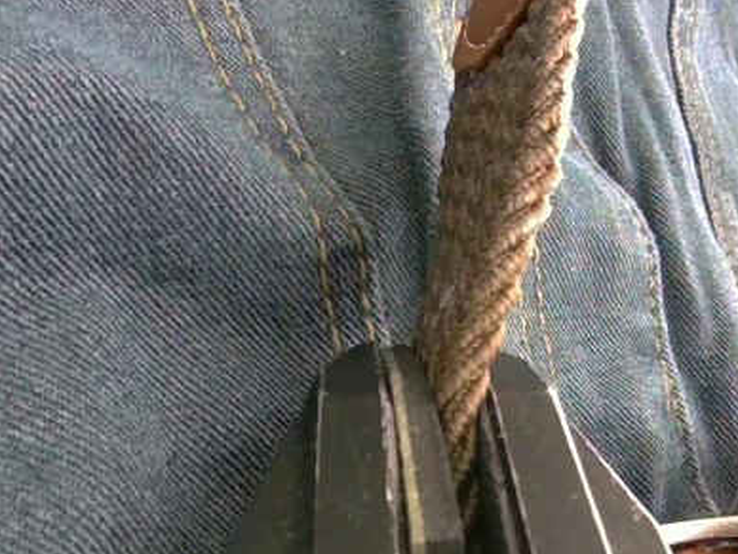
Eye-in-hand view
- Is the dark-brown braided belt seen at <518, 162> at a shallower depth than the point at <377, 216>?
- yes
